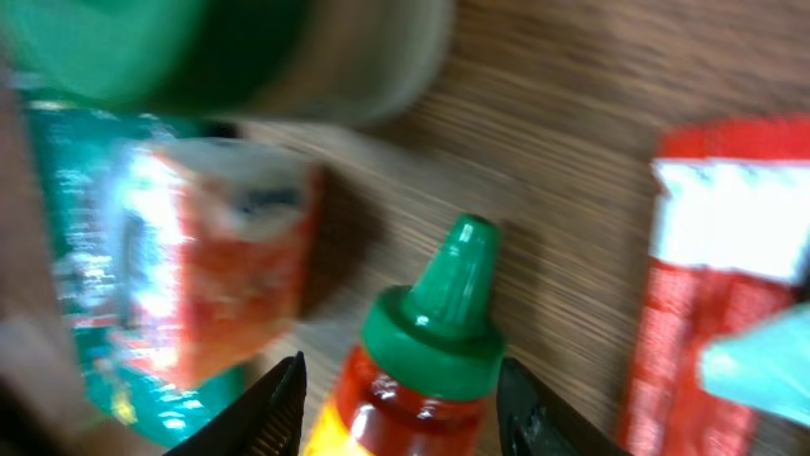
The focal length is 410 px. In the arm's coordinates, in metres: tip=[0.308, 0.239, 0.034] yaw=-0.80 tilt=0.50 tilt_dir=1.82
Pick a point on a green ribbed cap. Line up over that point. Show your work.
Green ribbed cap: pixel (432, 336)
Going straight down, the gripper lands at: (414, 361)
Offset right in the image ≈ 0.002 m
Offset up in the image ≈ 0.005 m
Image right, in the arm's axes = (cos(yaw), sin(yaw)) = (cos(-0.80), sin(-0.80)) = (0.697, -0.717)
Image up, in the arm's axes = (-sin(yaw), cos(yaw)) = (0.717, 0.697)
Move = offset right × image right + offset up × image up = 0.002 × (0.697, -0.717) + 0.005 × (0.717, 0.697) = (0.005, 0.002) m
Goal = tip + move = (0.308, 0.239) + (0.005, 0.002) = (0.313, 0.241) m
Length of the move = √(0.005² + 0.002²) = 0.005 m
Lined up before the move (within 0.02 m)? 0.005 < 0.02, so yes
